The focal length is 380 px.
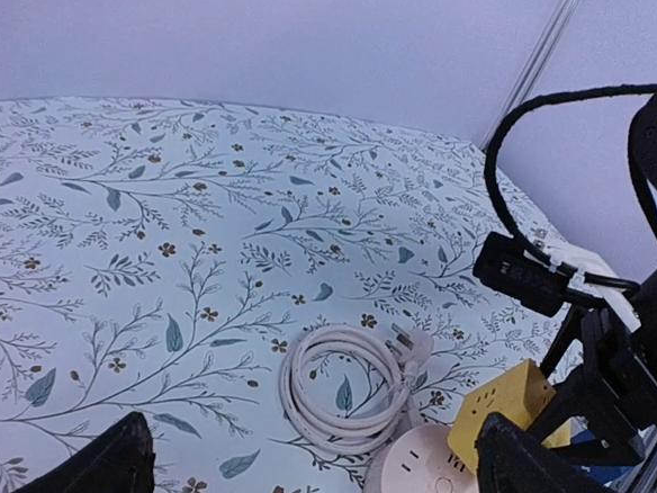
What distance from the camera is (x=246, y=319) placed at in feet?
1.015

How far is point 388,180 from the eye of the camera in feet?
1.856

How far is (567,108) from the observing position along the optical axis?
2.303 ft

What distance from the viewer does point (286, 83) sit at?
1.975 feet

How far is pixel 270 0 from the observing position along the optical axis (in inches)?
19.11

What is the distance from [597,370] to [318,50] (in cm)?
59.4

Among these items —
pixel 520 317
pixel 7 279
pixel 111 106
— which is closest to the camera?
pixel 7 279

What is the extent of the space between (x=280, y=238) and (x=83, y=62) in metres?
0.401

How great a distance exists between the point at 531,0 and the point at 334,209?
65.3 centimetres

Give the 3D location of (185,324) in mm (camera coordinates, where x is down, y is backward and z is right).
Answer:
(62, -284, -113)

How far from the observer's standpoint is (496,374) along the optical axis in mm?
356

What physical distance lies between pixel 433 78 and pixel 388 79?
0.347ft

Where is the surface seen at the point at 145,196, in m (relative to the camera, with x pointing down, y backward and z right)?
(-0.053, -0.369, -0.192)

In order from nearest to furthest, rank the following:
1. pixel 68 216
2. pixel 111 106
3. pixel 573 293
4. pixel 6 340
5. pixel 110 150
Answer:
1. pixel 573 293
2. pixel 6 340
3. pixel 68 216
4. pixel 110 150
5. pixel 111 106

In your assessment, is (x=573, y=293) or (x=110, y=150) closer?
(x=573, y=293)

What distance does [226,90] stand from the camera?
0.570 m

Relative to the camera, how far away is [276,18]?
20.05 inches

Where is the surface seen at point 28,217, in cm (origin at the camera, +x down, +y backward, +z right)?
(-2.7, -29.2, -29.0)

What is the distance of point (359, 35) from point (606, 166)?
55.5cm

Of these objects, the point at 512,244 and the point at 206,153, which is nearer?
the point at 512,244

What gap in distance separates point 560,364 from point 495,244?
319mm

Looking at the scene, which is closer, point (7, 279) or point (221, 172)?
point (7, 279)

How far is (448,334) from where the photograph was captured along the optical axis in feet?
1.230
